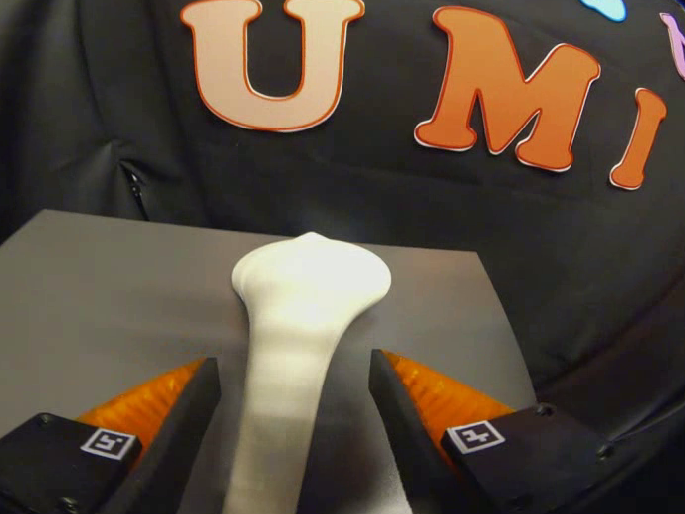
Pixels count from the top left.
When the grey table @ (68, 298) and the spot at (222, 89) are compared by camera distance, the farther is the spot at (222, 89).
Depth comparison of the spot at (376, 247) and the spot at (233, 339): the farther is the spot at (376, 247).
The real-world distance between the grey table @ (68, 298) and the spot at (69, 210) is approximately 557 mm.
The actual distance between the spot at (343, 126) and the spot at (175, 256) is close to 459 mm.
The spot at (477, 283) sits 291 mm from the camera.
